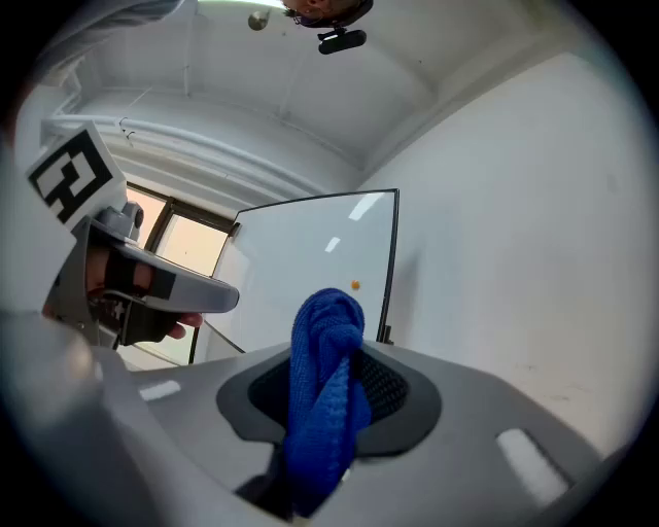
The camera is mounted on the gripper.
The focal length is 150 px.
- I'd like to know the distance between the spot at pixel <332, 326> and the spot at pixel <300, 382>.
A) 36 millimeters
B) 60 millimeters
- A
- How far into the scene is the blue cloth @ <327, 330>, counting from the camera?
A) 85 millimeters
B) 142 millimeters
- A
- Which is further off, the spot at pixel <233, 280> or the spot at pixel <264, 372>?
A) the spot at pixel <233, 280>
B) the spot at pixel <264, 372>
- A
